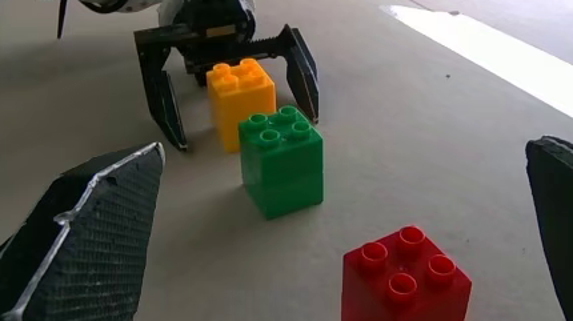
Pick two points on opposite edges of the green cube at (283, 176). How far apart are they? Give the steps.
Actual size: about 4.7 cm
Endpoints: (278, 113), (286, 213)
Size in the image = sqrt((286 - 278)^2 + (213 - 113)^2) = 100 px
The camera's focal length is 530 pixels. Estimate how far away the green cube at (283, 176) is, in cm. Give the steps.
Depth = focal length * actual size / size in the image = 530 * 4.7 / 100 = 24.9 cm
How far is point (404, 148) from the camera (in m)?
0.285
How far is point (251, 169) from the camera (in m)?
0.245
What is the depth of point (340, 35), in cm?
42.4
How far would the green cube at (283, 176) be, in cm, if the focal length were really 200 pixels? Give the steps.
Depth = focal length * actual size / size in the image = 200 * 4.7 / 100 = 9.4 cm
